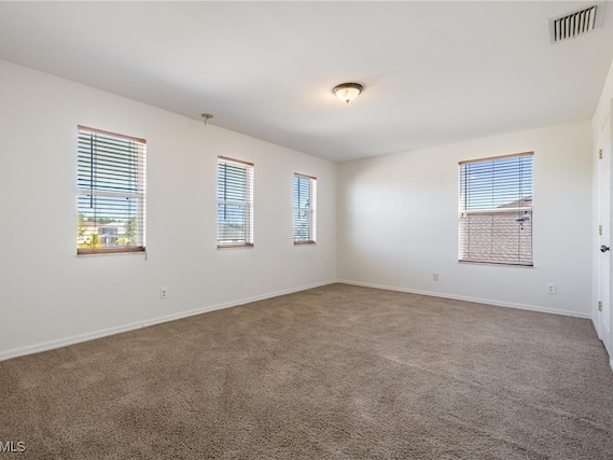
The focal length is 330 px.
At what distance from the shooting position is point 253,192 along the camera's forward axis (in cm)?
501

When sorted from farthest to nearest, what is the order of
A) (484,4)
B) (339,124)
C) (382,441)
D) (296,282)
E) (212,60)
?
(296,282), (339,124), (212,60), (484,4), (382,441)

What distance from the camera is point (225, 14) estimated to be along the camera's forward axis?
2170 millimetres

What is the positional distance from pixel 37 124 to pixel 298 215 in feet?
12.8

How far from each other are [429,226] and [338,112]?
2.68m

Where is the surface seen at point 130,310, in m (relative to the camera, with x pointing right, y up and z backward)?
(-1.95, -0.89, -3.56)

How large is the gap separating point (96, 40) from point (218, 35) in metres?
0.95

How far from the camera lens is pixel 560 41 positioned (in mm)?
2513

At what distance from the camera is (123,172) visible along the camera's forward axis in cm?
354

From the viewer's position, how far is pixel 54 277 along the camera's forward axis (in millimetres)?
2988

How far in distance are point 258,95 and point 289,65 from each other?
713 millimetres

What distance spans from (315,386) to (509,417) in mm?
1191

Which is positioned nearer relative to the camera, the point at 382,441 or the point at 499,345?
the point at 382,441

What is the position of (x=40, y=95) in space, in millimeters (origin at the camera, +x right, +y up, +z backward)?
(-2442, 1235, -2918)

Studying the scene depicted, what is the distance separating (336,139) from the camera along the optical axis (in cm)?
511

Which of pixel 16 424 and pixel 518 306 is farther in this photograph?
pixel 518 306

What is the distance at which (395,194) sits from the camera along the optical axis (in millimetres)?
5954

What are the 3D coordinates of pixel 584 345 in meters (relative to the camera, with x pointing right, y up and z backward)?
(2.66, -1.10, -3.23)

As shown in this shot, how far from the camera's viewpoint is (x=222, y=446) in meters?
1.67

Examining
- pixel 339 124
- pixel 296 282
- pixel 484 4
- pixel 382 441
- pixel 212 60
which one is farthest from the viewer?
pixel 296 282

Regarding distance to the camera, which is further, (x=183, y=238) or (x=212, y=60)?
(x=183, y=238)

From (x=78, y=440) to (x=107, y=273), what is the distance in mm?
1999

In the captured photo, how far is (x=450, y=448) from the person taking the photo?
169cm
